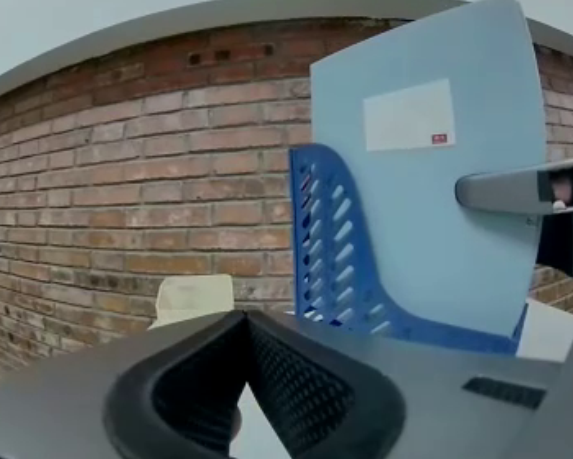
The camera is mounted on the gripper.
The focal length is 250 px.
Given 20 cm, is point <69, 122> nearer the camera than that?

No

Find the depth of point <262, 64>.

51.6 cm

Tell me how far into the scene point <64, 313> sits, measured from the camera.

57.1 cm

What's the distance to point <84, 279> from the camera position?

56.1 cm

